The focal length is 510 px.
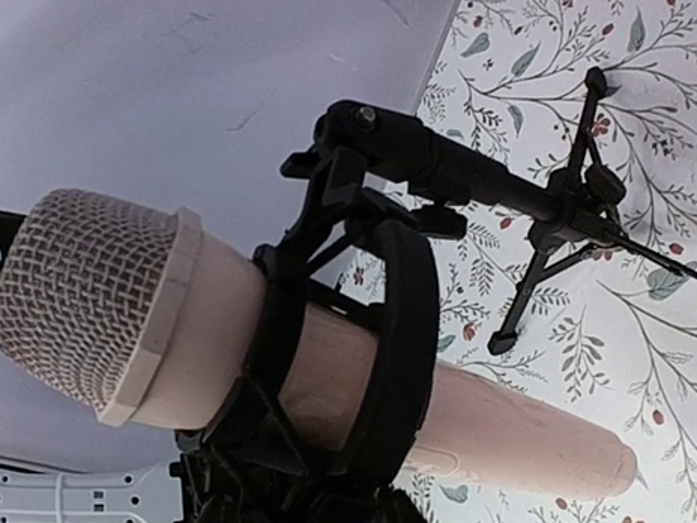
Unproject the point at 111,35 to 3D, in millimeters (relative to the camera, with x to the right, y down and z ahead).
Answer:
(-201, -196, 380)

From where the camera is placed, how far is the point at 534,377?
302mm

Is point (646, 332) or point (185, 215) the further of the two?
point (646, 332)

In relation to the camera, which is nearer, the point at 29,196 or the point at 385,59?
the point at 29,196

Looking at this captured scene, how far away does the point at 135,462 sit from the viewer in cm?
59.6

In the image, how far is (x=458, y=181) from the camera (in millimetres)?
182

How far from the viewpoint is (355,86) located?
500 millimetres

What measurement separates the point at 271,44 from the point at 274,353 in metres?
0.414

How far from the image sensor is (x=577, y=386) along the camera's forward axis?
0.897 ft

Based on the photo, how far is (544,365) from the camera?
0.975 feet

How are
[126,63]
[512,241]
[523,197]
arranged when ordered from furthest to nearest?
[126,63] > [512,241] > [523,197]

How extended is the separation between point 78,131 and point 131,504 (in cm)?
32.0

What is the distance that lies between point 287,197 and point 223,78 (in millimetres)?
141

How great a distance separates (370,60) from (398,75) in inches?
1.46

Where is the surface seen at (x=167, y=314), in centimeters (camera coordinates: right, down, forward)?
(-3.4, 1.0, 9.2)

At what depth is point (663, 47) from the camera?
0.250m

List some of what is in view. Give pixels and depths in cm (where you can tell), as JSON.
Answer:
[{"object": "beige microphone", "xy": [165, 322], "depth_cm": 9.2}, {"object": "holder", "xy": [374, 346]}]

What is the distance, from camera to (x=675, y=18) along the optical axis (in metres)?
0.243
